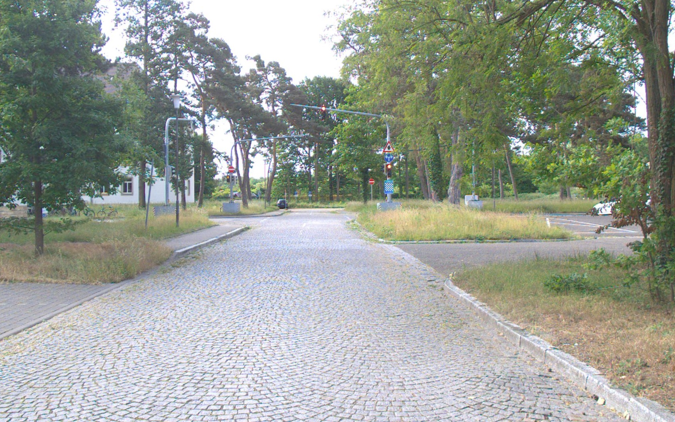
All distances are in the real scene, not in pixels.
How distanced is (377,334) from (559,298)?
2633 millimetres

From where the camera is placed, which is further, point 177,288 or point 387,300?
point 177,288

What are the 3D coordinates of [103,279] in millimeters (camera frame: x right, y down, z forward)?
(-4642, 1296, 12788)

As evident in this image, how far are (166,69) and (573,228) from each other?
39.3m

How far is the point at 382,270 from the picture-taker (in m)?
14.0

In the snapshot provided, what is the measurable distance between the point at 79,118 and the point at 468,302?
10.3 meters

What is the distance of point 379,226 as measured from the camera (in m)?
28.6

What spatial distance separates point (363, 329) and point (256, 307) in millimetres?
2165

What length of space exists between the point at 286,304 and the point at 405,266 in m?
6.39

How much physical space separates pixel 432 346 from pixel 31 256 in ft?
39.5

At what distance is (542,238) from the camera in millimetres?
22769

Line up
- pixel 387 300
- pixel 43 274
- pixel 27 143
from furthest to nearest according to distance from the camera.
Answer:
pixel 27 143 → pixel 43 274 → pixel 387 300

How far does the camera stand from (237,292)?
416 inches

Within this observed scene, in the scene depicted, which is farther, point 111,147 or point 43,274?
point 111,147

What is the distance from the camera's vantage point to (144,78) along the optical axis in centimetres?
5382

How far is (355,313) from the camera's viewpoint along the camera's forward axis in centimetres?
871

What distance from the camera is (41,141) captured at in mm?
13775

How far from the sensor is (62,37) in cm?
1444

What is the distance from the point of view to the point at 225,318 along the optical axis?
8.37 meters

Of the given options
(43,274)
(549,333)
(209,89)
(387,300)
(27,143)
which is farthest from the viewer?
(209,89)

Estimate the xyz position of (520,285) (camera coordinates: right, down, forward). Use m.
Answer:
(2.57, 0.99, 9.11)

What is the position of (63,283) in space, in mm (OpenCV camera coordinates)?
(-5336, 1347, 12559)

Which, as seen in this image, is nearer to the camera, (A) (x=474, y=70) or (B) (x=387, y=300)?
(B) (x=387, y=300)
